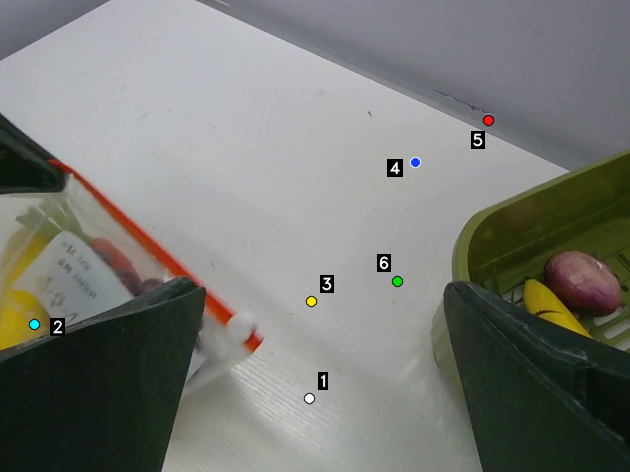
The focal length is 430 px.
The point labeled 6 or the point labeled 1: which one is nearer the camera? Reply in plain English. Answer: The point labeled 1.
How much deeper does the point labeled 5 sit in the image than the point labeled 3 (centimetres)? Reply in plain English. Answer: Around 16.5 cm deeper.
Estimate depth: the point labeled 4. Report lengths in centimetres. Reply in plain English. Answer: It's 58.5 cm away.
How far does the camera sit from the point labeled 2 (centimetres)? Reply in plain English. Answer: Estimated at 29.5 cm.
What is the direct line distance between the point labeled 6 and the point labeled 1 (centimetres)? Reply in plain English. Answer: I get 16.2 cm.
